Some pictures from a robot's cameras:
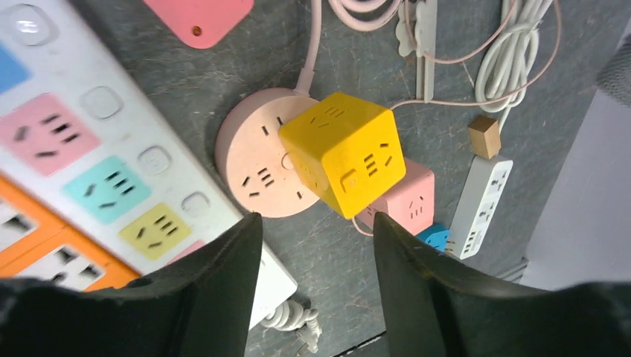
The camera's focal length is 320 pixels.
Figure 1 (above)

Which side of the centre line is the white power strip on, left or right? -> right
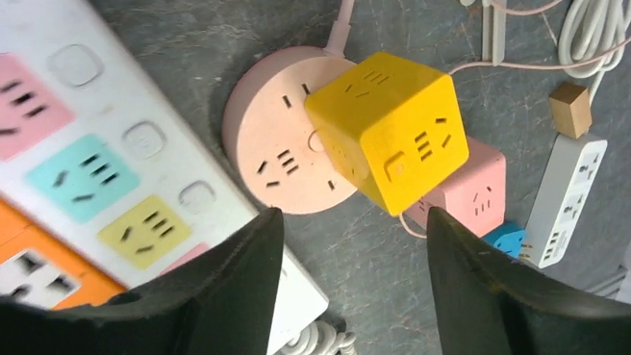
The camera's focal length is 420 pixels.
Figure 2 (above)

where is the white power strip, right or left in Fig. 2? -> right
